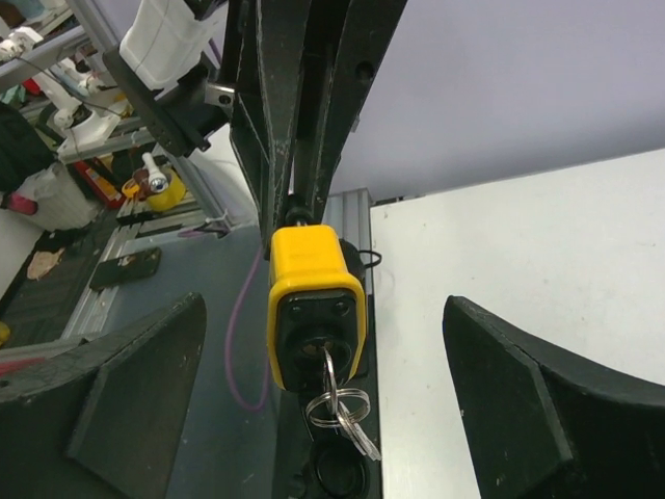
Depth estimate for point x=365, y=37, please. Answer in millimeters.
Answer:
Around 170 mm.
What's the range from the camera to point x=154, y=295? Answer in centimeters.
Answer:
Around 83.5 cm.
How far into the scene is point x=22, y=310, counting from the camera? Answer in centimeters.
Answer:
Around 227.2 cm.
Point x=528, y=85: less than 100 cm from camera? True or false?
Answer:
True.
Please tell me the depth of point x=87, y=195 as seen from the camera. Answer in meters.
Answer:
Around 2.600 m.
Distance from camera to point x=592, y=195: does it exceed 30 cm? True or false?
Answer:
True.
